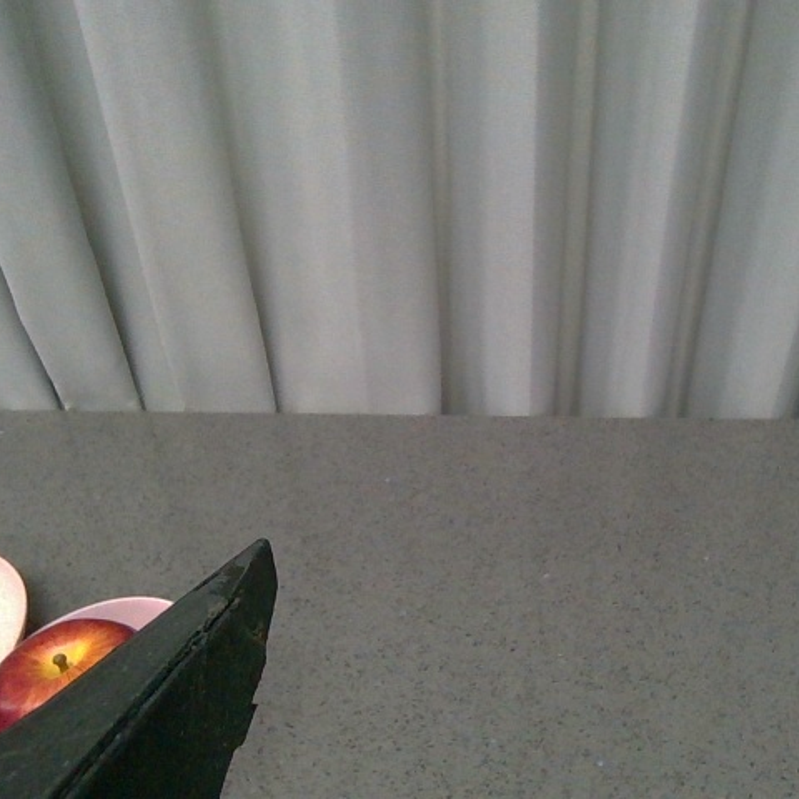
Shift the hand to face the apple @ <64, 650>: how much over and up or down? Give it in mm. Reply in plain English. In the plane perpendicular to the gripper's axis, the tool must move to align with the apple @ <64, 650> by 232 millimetres to the left and 220 millimetres down.
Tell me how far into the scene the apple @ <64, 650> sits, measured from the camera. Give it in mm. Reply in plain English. The range from the camera to the apple @ <64, 650> is 353 millimetres.
